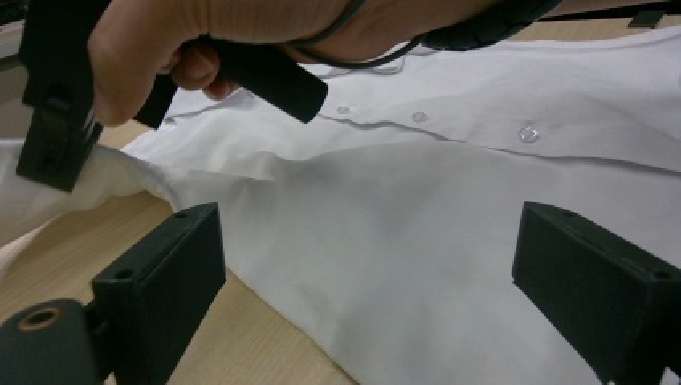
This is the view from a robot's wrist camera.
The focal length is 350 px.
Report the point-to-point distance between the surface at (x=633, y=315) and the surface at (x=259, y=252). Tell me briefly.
Roughly 15.5 cm in a straight line.
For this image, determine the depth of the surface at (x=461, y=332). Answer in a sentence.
It's about 13.0 cm away.
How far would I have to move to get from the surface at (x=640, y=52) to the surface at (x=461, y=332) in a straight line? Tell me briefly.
Around 30.5 cm.
